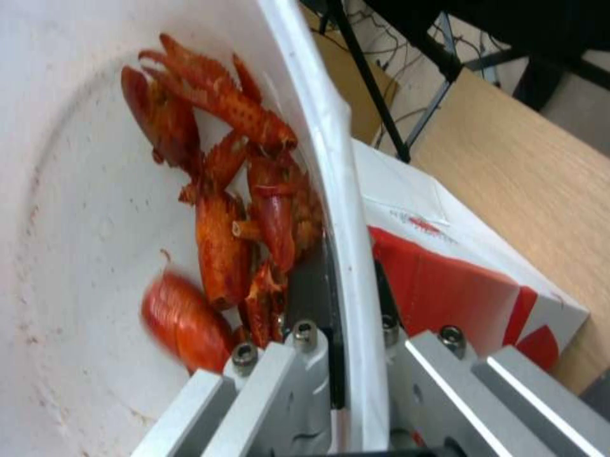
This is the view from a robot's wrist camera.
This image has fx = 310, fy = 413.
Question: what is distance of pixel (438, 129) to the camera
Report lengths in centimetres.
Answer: 44.2 cm

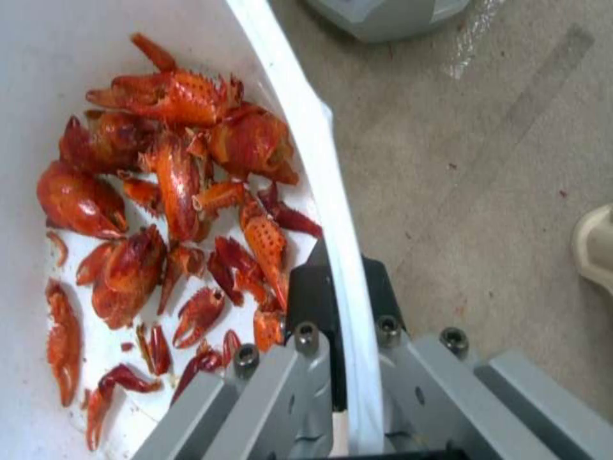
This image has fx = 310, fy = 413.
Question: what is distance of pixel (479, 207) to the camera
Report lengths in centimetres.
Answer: 70.1 cm

